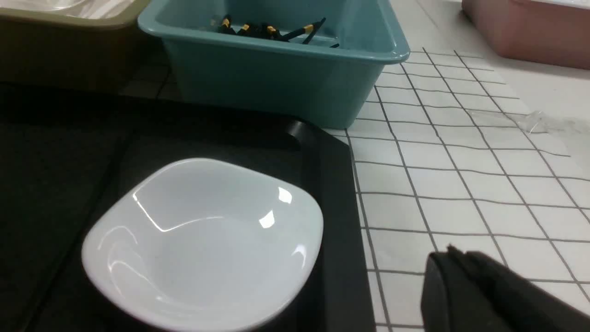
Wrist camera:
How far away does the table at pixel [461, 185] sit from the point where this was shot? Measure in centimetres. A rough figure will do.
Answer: 37 centimetres
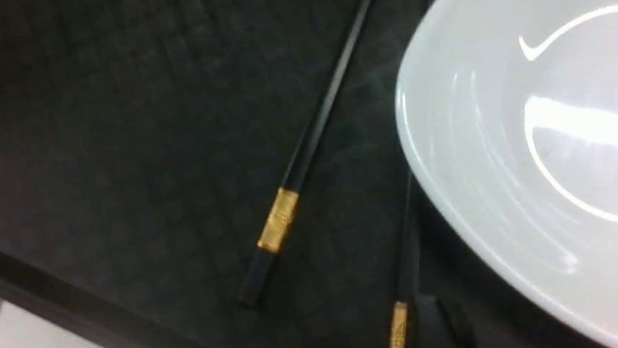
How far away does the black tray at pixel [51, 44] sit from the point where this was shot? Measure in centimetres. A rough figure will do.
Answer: 24 centimetres
